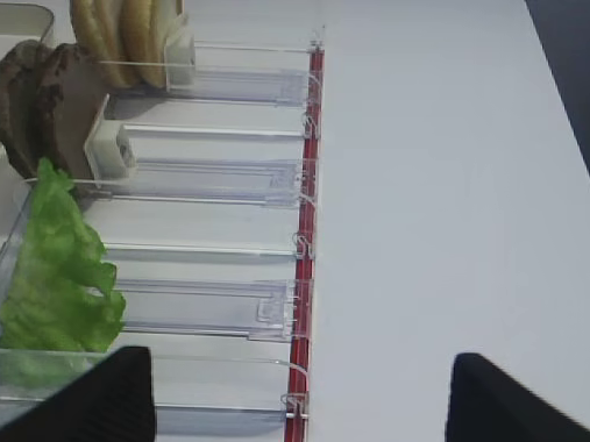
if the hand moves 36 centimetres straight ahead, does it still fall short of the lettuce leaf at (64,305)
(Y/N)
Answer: N
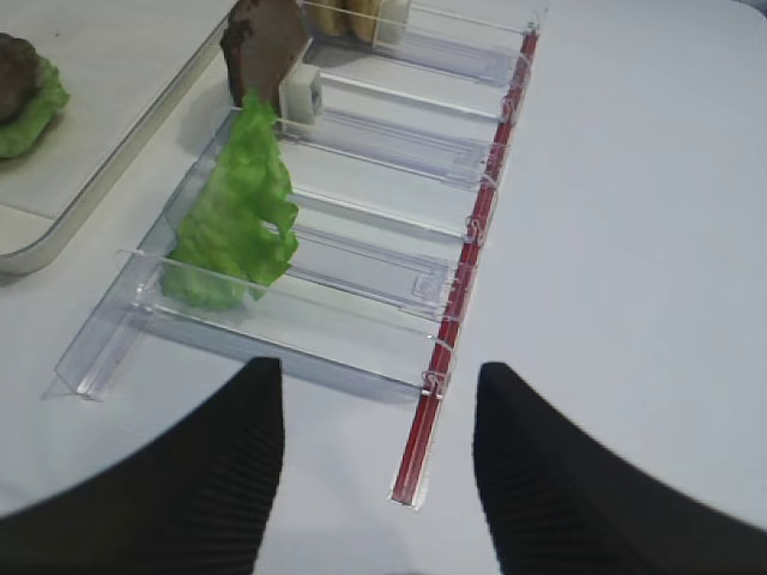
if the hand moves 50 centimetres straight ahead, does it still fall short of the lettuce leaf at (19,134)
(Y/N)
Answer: N
